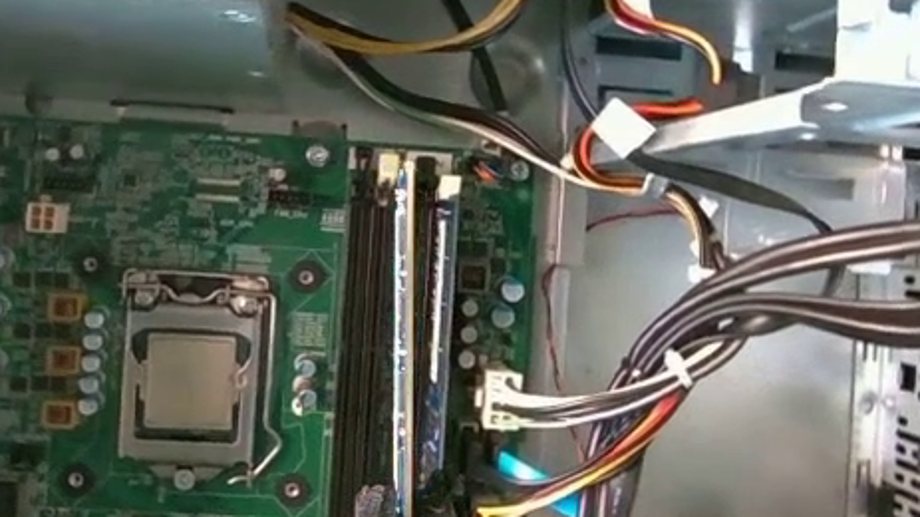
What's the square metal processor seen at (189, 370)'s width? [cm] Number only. 3.1
